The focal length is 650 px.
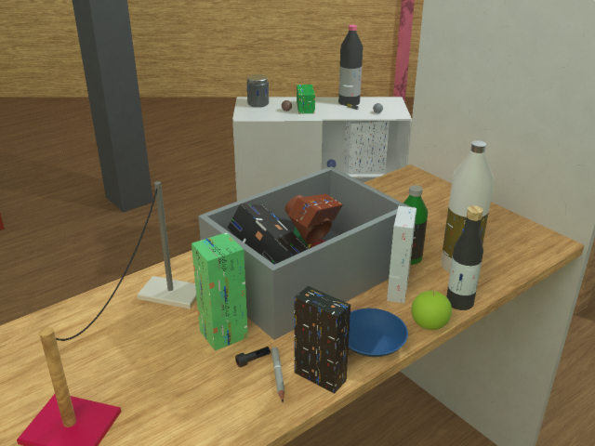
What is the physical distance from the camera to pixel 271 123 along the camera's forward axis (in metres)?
2.485

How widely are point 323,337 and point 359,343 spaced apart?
0.181 m

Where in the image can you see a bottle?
(465, 194)

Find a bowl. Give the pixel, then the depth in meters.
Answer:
[376, 333], 1.303 meters

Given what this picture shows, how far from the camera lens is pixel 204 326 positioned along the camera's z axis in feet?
4.197

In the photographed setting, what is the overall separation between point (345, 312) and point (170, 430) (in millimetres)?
357

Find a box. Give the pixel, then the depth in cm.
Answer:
[220, 290], 120.1 cm

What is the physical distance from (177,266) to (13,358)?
40.7 centimetres

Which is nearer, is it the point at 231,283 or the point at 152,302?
the point at 231,283

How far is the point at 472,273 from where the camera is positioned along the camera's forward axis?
1324 millimetres

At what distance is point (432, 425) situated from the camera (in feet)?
7.073

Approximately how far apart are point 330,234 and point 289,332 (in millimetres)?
382

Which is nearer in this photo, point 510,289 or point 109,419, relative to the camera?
point 109,419

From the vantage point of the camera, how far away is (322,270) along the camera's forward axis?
129.9 centimetres

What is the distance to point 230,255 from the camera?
1.176 metres

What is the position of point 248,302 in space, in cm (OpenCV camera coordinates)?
(-10.0, 16.3, 132.4)

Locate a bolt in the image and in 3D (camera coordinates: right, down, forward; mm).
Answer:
(251, 356), at (-87, 253, 1225)

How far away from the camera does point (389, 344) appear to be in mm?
1275

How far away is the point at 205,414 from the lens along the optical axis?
112.5 centimetres

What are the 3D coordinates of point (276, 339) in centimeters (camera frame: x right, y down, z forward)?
(-4.2, 23.3, 129.2)

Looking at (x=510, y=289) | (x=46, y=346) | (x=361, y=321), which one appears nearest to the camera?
(x=46, y=346)
